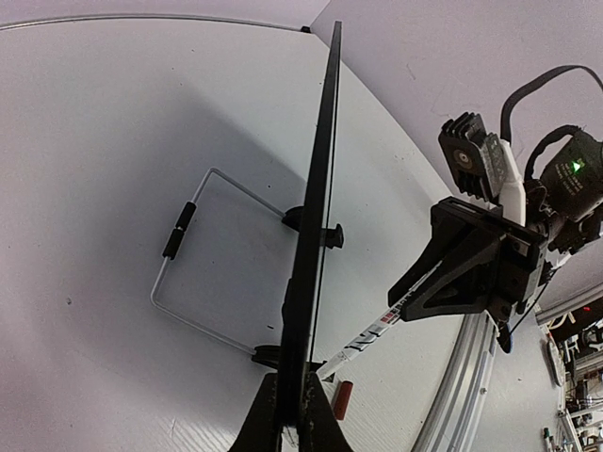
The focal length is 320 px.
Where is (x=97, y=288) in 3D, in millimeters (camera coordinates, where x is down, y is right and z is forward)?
(51, -146, 206)

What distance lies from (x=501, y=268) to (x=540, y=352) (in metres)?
0.738

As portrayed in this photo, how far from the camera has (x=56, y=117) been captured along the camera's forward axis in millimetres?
247

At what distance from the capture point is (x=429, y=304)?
0.652 ft

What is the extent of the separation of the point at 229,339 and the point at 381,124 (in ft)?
1.874

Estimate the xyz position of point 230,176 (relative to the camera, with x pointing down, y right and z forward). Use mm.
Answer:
(-47, -68, 340)

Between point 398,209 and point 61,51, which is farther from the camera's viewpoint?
point 398,209

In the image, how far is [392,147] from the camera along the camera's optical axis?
0.637 meters

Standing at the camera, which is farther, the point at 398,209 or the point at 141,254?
the point at 398,209

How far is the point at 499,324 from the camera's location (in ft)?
1.759

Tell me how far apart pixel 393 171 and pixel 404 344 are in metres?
0.330

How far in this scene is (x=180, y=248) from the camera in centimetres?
26.5

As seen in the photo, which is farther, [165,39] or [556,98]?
[556,98]

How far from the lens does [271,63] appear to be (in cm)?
53.5

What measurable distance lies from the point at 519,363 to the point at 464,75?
2.183 ft

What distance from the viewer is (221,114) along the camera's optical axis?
1.265 feet

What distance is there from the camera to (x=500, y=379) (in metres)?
0.446

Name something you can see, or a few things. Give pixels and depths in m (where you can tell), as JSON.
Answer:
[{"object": "marker", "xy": [372, 339], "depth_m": 0.191}, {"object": "cap", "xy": [342, 400], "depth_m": 0.270}, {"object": "wire stand", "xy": [179, 230]}]
